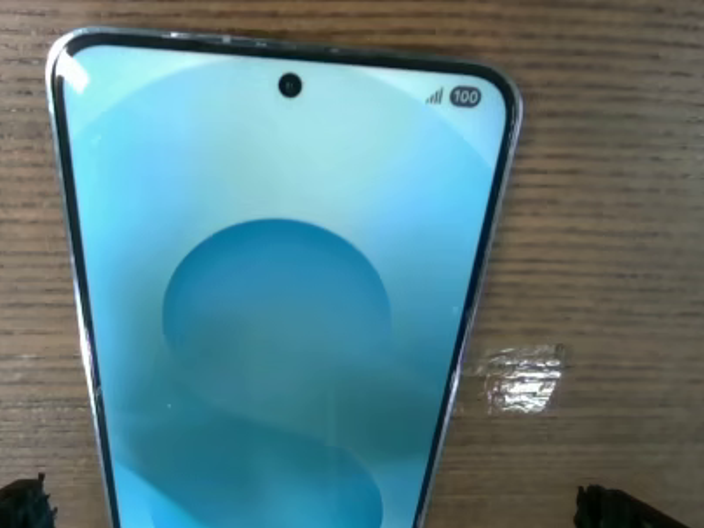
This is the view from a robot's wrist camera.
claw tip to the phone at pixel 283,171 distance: 5.7 centimetres
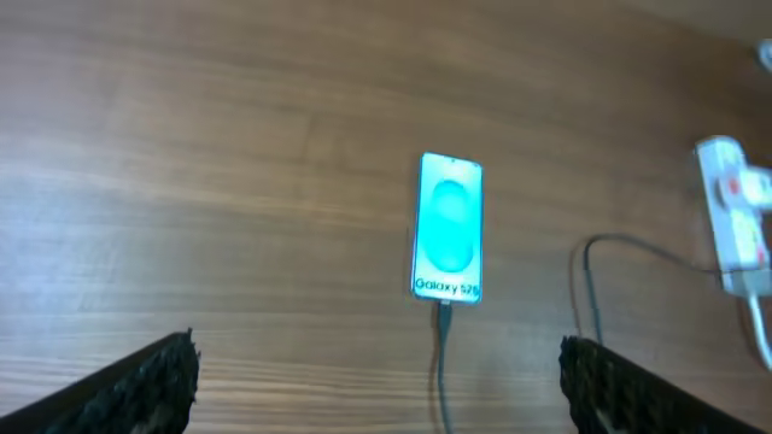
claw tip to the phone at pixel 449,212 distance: 30.3 centimetres
